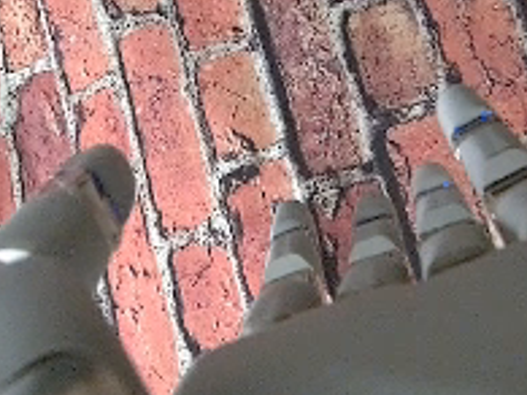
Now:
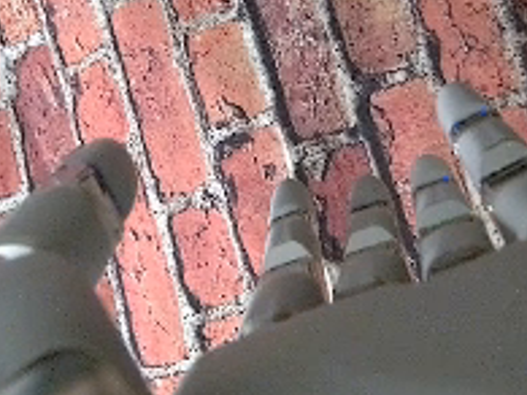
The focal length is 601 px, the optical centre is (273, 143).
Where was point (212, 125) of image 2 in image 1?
[219, 157]
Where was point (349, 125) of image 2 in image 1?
[364, 161]
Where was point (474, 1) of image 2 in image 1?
[497, 33]
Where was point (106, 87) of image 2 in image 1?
[111, 115]
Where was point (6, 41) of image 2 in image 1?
[10, 67]
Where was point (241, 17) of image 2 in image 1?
[254, 47]
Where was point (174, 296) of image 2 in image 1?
[172, 339]
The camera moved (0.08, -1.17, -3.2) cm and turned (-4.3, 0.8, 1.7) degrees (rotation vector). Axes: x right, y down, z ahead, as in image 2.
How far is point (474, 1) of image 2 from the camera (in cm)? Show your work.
Match in image 1: (497, 33)
Lens distortion: small, but non-square pixels can throw off triangulation
Depth by eye ≈ 50.8 cm
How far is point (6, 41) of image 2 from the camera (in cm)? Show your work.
Match in image 1: (10, 67)
Lens distortion: small, but non-square pixels can throw off triangulation
Depth by eye ≈ 63.6 cm
